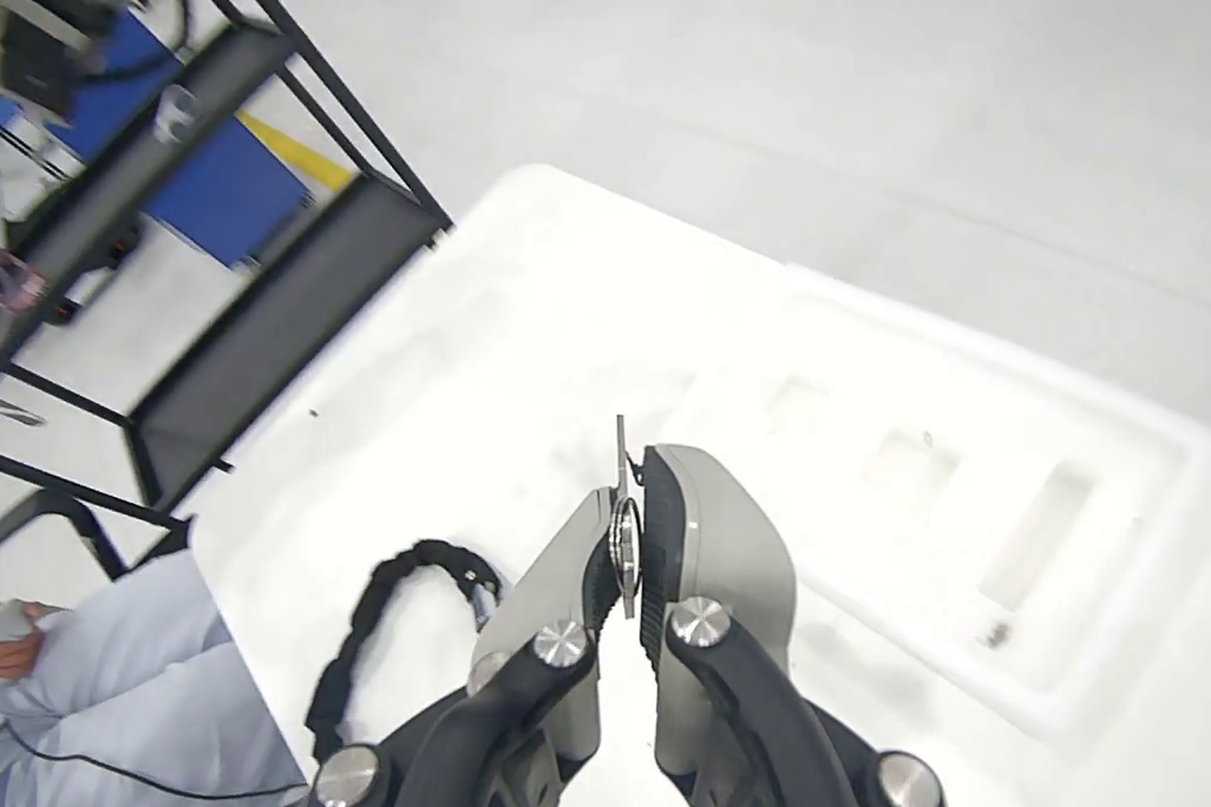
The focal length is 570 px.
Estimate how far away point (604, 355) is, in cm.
52.0
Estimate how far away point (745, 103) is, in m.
1.421
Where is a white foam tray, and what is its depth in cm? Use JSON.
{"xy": [977, 498], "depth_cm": 35.1}
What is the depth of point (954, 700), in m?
0.338
